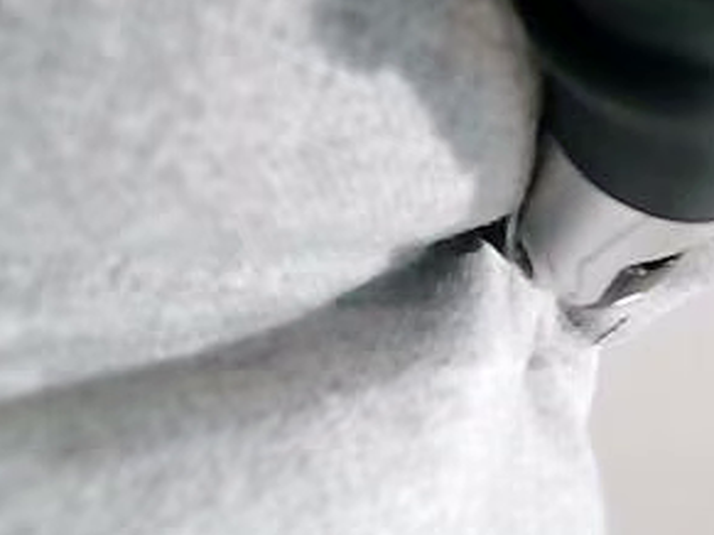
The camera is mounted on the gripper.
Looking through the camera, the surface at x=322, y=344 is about 2.9 inches away.
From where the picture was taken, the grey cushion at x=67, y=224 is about 2.6 inches away.
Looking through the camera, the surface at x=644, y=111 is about 2.6 inches away.
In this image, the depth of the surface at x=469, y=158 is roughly 2.8 inches.
